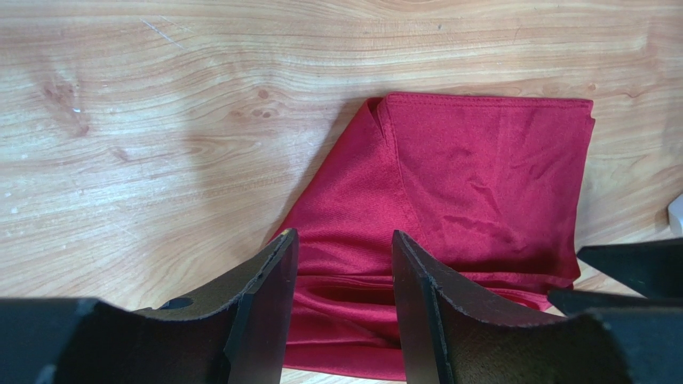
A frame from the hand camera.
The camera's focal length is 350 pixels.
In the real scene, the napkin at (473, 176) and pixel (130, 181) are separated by 22.4 centimeters, point to point.
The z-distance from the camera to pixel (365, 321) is 24.7 centimeters.
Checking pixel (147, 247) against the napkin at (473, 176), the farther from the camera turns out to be the napkin at (473, 176).
